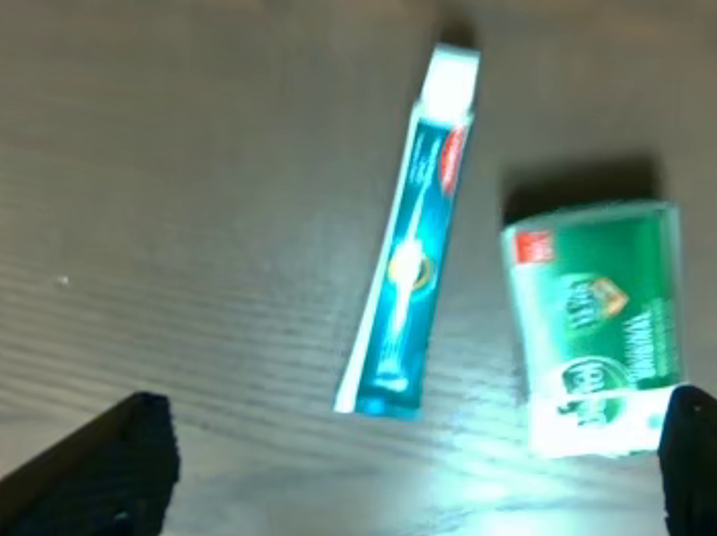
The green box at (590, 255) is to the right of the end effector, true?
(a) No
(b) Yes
(b)
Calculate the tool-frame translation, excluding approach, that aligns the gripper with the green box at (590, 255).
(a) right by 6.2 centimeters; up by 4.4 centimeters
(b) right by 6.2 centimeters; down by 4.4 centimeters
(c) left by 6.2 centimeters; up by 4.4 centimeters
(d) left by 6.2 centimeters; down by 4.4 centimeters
(b)
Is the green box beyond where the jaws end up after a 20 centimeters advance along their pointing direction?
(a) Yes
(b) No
(b)
